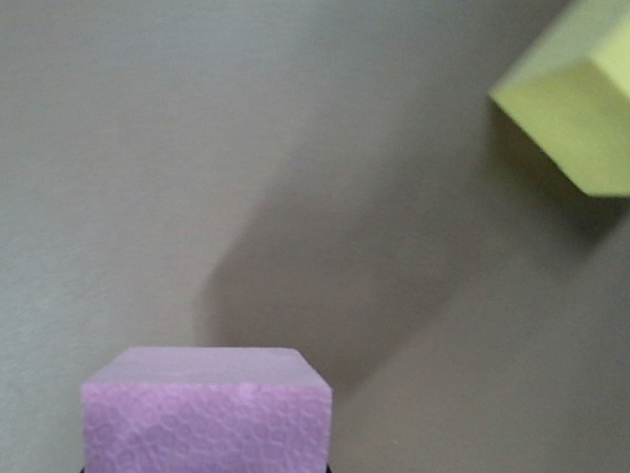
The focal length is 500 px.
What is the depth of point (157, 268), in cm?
21.4
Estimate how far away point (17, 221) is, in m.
0.210
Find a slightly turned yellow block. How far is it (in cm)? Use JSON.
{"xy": [577, 92], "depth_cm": 15.6}
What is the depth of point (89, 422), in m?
0.115
